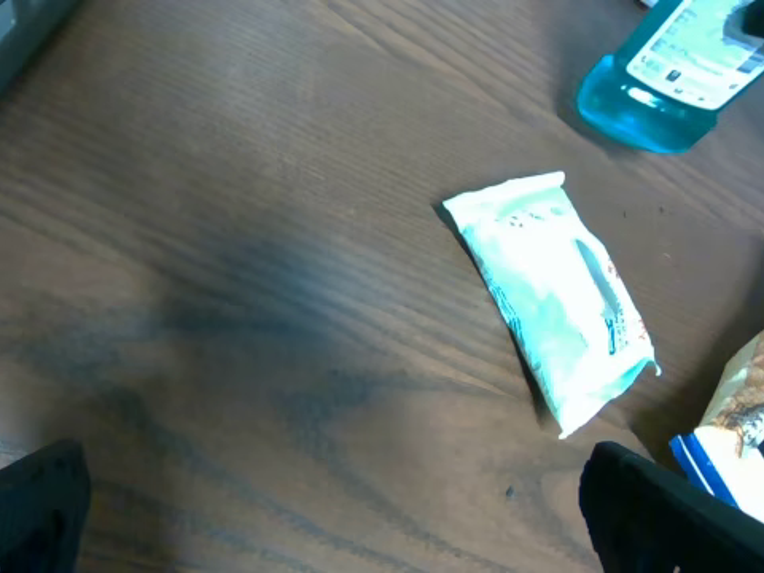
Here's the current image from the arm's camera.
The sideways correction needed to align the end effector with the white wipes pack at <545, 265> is 101mm to the right.
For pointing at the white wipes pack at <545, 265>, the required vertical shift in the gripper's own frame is down.
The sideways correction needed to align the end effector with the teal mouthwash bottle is 187mm to the right.
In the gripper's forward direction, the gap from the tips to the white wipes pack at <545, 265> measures 151mm.
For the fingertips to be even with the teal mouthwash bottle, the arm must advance 242mm.
